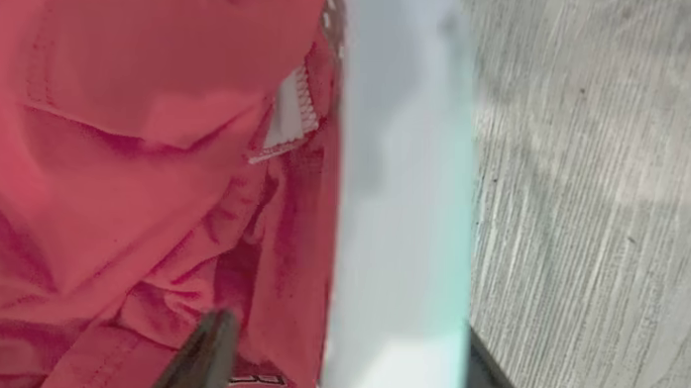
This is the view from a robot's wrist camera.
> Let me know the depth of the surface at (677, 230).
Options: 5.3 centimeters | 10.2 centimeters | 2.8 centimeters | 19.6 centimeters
19.6 centimeters
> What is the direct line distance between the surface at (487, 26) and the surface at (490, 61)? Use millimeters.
13 millimeters
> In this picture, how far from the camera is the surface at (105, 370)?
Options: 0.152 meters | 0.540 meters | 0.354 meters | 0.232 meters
0.152 meters
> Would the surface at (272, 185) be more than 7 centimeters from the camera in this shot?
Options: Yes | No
Yes
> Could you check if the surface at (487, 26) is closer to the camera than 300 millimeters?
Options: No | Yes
Yes
